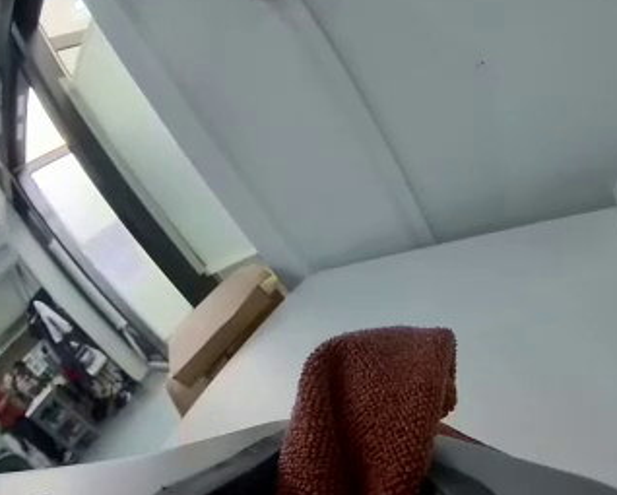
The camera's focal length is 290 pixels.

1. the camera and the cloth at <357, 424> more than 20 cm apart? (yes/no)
No
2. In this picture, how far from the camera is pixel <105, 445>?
About 220.3 cm
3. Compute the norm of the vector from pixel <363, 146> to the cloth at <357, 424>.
About 43.3 cm
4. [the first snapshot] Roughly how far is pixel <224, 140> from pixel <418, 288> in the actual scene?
About 43.4 cm
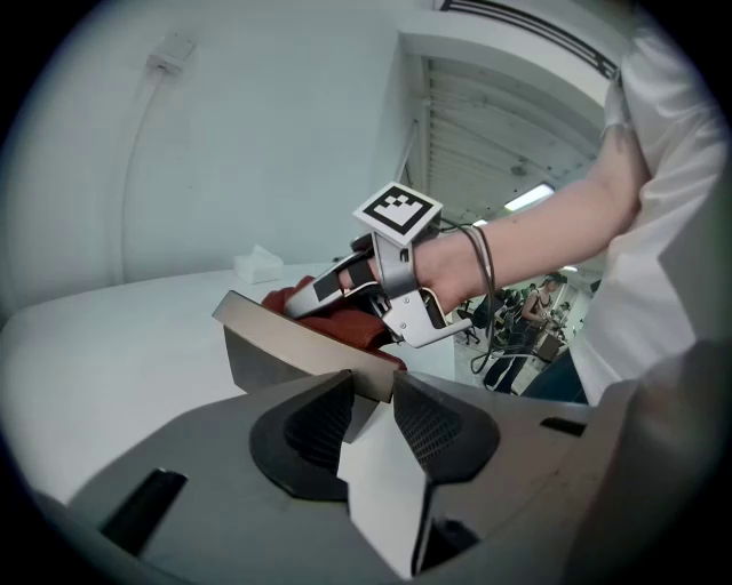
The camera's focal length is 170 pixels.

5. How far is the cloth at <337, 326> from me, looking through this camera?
About 16.9 cm
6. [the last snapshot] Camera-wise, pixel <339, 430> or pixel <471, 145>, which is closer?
Pixel <339, 430>
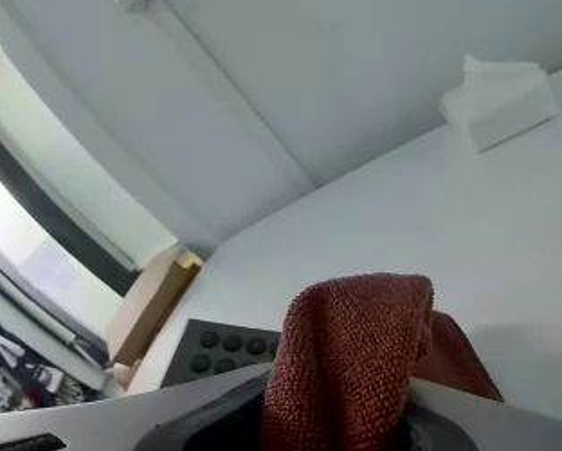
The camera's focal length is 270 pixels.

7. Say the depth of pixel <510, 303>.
About 12.4 cm
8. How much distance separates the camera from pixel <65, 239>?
About 123.2 cm
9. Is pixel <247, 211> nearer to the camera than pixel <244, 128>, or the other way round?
Pixel <244, 128>
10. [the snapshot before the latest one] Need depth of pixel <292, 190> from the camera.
About 58.4 cm
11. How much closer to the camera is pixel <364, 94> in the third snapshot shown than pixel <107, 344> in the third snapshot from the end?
248.9 cm
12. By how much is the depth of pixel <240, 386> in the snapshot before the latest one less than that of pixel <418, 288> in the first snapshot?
21.0 cm
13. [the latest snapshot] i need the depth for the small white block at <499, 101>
About 19.6 cm
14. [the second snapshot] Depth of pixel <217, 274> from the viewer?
About 35.3 cm
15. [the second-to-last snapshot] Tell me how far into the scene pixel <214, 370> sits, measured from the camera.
About 15.3 cm
